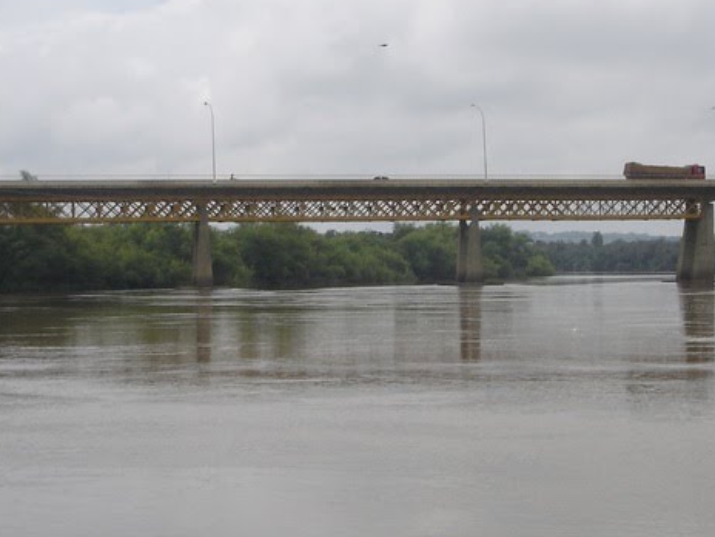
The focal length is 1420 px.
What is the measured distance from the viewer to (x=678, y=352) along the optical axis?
3358cm

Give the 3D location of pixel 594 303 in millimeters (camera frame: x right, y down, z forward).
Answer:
(12780, 1885, 76253)

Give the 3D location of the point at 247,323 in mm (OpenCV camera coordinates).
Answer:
(-4037, 2028, 52426)

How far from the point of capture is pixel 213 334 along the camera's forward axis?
4434cm

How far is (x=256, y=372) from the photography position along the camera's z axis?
28626 mm

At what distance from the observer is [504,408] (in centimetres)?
2123

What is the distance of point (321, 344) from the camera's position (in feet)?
125

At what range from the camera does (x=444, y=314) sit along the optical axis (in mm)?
61342

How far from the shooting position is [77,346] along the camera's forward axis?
3825cm

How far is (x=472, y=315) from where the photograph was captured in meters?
59.3

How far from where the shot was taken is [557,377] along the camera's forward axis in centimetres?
2671

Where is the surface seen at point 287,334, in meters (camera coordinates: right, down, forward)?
(-2.17, 2.05, 44.38)
